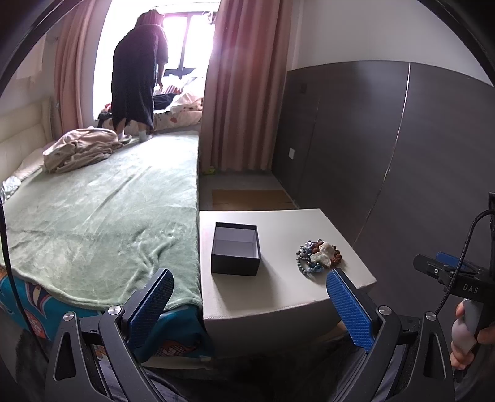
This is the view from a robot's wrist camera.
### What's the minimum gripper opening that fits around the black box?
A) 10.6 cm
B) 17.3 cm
A

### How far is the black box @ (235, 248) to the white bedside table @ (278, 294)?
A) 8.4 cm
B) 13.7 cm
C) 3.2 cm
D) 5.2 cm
B

